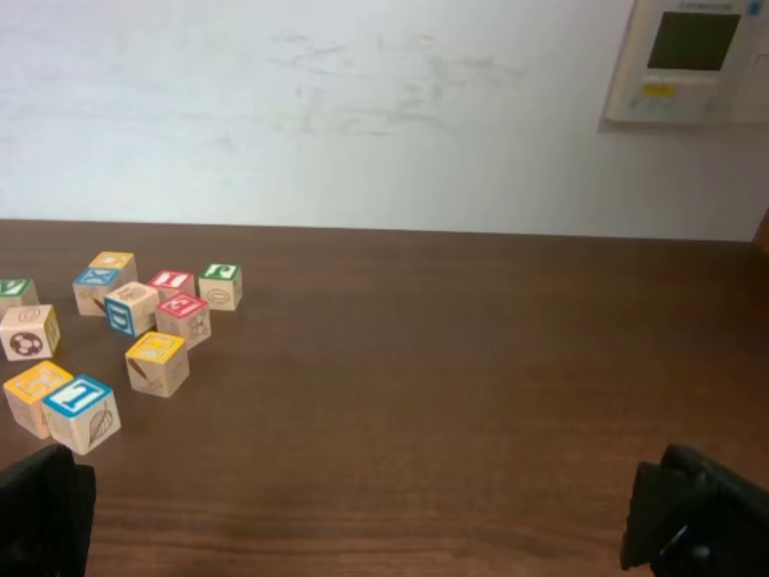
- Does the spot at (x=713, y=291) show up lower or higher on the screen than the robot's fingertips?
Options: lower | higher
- higher
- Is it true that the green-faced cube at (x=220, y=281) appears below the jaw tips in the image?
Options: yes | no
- no
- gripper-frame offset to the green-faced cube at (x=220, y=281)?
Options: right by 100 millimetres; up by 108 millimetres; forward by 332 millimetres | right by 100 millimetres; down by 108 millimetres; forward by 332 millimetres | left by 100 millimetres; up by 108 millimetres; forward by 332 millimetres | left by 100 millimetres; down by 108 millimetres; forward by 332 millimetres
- left by 100 millimetres; down by 108 millimetres; forward by 332 millimetres
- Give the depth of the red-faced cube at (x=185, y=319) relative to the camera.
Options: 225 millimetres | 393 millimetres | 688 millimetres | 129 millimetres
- 393 millimetres
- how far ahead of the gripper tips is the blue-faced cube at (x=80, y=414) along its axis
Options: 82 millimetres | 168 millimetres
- 168 millimetres
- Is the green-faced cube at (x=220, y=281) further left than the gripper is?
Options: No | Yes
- Yes
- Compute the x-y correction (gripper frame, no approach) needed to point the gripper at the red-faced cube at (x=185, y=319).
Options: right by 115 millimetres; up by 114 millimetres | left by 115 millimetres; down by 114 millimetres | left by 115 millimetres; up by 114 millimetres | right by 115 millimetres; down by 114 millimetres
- left by 115 millimetres; down by 114 millimetres
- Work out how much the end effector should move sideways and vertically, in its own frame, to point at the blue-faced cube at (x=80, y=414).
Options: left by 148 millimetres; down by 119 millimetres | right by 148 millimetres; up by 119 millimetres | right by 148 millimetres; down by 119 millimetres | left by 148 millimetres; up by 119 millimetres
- left by 148 millimetres; down by 119 millimetres
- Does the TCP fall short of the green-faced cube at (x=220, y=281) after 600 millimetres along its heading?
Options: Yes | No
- No
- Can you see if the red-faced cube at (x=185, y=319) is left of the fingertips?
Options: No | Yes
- Yes
